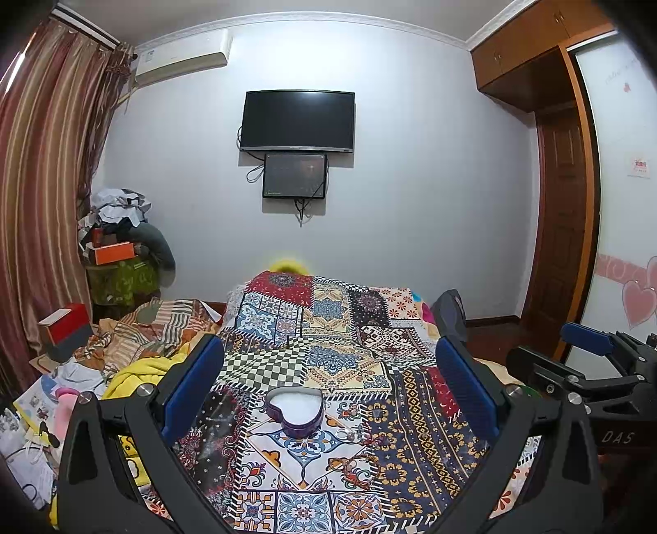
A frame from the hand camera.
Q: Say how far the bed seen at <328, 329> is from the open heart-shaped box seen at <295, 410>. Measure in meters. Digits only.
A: 0.45
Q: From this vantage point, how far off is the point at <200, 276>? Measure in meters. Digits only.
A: 1.67
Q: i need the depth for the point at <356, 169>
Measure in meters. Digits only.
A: 1.58
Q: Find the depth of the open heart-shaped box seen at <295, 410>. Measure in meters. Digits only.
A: 0.37
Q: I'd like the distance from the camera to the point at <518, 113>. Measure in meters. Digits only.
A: 1.52
